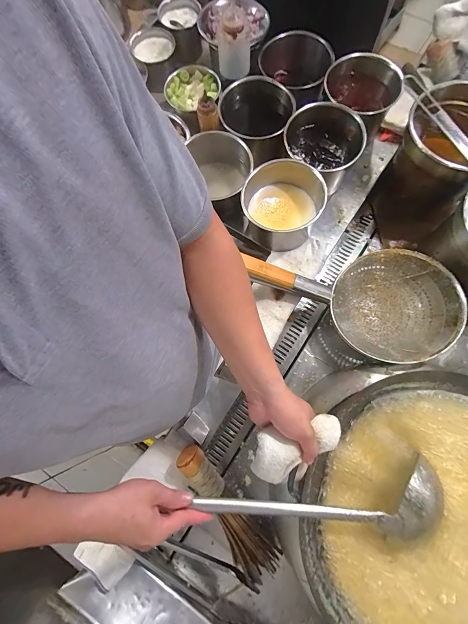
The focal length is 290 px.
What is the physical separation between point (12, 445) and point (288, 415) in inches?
11.48

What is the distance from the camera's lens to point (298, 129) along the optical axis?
0.674m

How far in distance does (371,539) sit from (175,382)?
16.08 inches

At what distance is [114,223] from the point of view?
0.222 m

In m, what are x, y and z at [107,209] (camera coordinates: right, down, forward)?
(-0.093, -0.076, 0.211)

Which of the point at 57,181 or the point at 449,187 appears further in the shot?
the point at 449,187

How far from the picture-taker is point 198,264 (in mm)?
333

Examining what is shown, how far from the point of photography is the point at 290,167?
63.5 centimetres

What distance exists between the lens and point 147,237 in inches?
10.29

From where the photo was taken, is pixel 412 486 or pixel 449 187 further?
pixel 449 187

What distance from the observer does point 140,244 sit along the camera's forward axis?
0.257 meters

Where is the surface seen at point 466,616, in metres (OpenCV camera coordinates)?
(0.335, 0.440, 0.413)

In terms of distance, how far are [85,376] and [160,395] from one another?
0.382ft

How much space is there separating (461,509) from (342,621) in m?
0.244

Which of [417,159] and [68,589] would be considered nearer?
[68,589]

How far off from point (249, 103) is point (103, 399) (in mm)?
793

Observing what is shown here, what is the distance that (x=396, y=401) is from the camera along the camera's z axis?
1.631 feet

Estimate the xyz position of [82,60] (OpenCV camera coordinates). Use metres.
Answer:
(-0.091, -0.151, 0.172)

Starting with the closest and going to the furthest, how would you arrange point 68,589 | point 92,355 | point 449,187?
point 92,355, point 68,589, point 449,187

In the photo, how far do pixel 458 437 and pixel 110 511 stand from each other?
0.533 metres

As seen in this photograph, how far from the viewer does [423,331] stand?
2.005 feet

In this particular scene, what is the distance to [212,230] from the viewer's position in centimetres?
34.0

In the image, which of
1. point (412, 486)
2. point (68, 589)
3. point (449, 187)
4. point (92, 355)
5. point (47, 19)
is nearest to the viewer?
point (47, 19)
